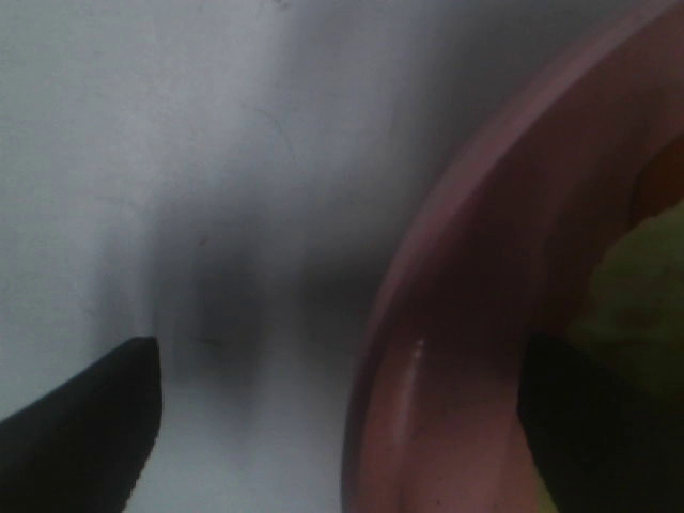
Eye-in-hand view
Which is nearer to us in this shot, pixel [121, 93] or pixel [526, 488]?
pixel [121, 93]
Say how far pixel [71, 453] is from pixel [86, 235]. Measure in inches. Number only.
2.0
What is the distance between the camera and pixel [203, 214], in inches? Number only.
4.6
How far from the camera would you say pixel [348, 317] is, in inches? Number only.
4.9
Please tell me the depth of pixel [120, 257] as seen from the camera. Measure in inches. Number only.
4.7
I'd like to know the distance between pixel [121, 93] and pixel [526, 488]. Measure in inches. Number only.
5.1
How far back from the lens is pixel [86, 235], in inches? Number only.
4.6
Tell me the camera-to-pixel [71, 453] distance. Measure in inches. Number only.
3.2
